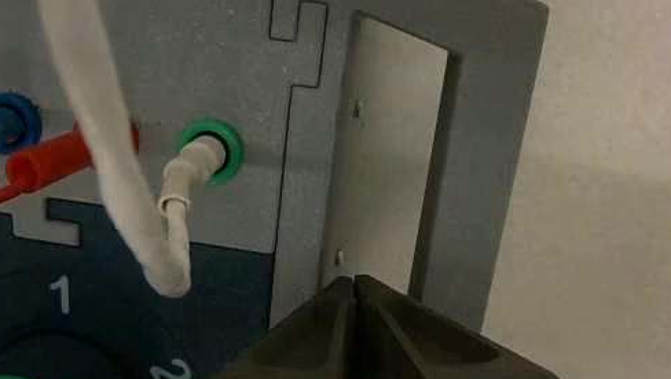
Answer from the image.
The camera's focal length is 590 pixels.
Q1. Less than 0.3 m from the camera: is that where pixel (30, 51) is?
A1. Yes.

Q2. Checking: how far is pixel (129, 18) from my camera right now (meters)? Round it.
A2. Roughly 0.12 m.

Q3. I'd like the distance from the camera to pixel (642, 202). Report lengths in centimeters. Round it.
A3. Roughly 16 cm.

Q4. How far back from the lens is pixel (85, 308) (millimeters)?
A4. Roughly 138 mm.

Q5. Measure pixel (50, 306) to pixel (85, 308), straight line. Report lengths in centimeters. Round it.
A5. Roughly 1 cm.

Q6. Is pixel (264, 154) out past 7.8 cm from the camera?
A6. Yes.

